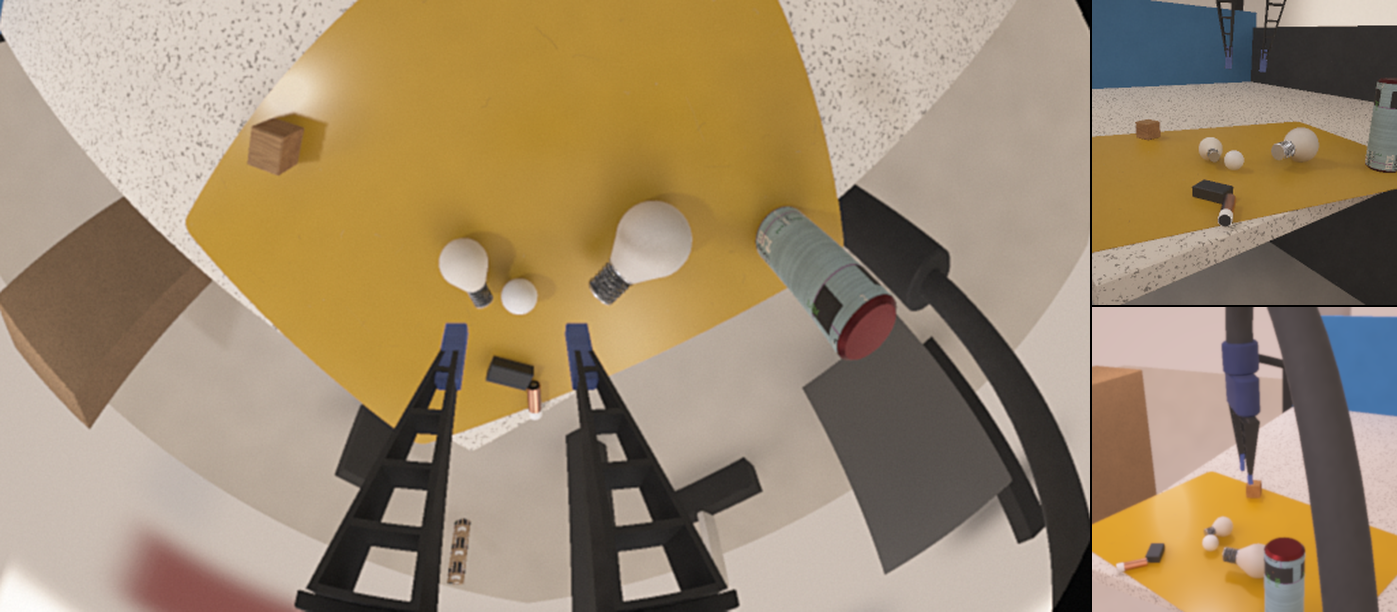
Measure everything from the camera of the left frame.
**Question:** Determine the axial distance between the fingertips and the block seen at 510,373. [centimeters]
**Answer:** 11.8

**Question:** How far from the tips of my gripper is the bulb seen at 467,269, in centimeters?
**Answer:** 11.3

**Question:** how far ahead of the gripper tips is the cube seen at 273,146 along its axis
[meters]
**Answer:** 0.114

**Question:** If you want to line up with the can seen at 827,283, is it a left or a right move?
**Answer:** right

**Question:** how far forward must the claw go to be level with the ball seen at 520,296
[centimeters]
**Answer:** 10.9

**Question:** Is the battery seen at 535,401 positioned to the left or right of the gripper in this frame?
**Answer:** right

